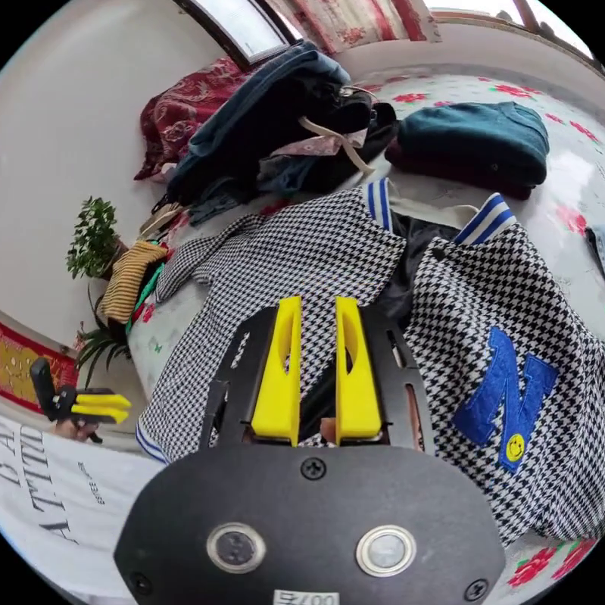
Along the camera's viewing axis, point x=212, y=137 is 14.5 in out.
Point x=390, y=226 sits 11.3 in from the camera.
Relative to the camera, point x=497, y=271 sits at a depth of 6.8 in.
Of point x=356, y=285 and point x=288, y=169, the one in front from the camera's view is point x=356, y=285.
